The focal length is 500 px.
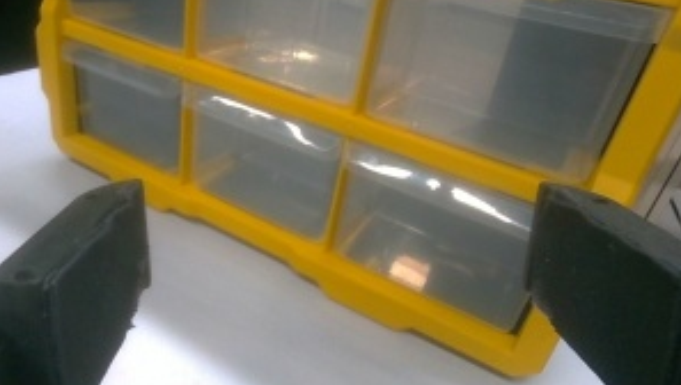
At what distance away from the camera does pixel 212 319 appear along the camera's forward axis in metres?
0.288

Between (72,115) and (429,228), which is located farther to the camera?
(72,115)

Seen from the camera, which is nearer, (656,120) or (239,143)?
(656,120)

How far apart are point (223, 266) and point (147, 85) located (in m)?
0.133

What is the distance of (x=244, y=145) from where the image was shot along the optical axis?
326 millimetres

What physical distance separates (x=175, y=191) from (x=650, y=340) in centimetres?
32.3

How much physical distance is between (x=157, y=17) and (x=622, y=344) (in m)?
0.320

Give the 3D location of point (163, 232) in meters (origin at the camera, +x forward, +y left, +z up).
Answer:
(0.346, 0.126, -0.029)

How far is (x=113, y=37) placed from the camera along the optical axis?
1.084 ft

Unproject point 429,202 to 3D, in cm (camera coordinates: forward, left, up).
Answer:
(26.7, -4.6, -0.5)

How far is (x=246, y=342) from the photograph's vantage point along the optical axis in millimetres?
278

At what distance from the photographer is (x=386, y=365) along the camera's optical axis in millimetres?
286

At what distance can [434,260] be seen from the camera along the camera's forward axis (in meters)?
0.294

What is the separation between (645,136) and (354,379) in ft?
0.590

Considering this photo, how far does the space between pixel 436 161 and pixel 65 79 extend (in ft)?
0.959

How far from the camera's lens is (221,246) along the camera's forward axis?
34.6 centimetres

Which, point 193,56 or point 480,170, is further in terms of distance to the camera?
point 193,56

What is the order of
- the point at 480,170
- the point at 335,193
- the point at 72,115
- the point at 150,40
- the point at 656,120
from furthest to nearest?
the point at 72,115, the point at 150,40, the point at 335,193, the point at 480,170, the point at 656,120

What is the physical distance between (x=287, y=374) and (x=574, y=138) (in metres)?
0.183

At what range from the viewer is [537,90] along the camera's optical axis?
235mm

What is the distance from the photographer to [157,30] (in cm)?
32.0

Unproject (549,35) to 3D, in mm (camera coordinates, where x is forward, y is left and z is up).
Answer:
(224, -90, 69)

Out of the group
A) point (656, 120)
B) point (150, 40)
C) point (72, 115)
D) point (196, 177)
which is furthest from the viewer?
point (72, 115)
